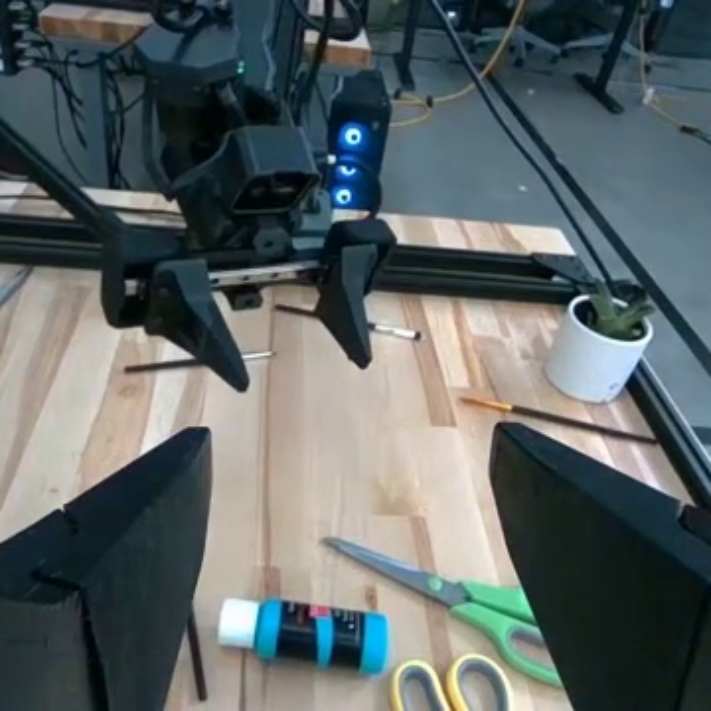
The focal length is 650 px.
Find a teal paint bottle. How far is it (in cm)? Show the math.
Location: (293, 631)
Endpoints: (220, 622), (388, 646)
Size in pixels = √((388 - 220)² + (646 - 622)²) = 170 px
Real size ≈ 9.9 cm
Distance = focal length · real size / size in pixels = 650 · 9.9 / 170 = 37.9 cm
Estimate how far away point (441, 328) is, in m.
0.667
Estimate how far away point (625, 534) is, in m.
0.071
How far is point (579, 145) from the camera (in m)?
3.572
